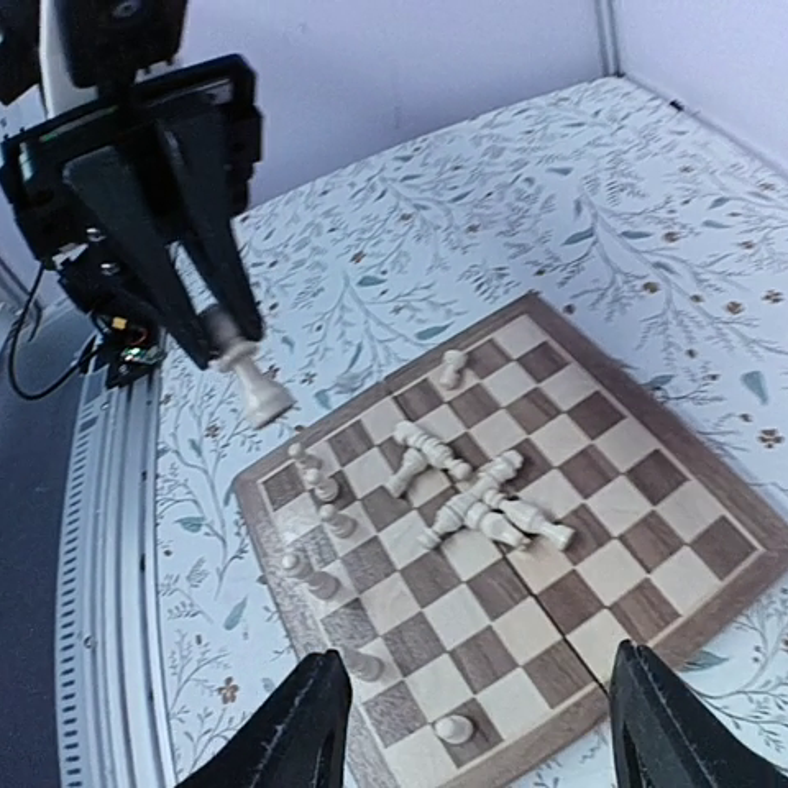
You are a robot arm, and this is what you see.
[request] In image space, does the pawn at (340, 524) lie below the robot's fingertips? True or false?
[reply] false
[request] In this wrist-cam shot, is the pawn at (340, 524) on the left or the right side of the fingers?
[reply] left
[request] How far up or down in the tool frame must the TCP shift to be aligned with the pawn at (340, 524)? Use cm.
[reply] 14.2 down
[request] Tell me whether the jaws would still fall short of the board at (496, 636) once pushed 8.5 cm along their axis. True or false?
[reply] true
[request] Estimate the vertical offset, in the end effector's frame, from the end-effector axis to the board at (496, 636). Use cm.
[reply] 16.0 down
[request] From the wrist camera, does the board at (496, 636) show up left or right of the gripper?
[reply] right
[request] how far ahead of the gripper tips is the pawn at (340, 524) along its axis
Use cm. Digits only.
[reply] 22.0
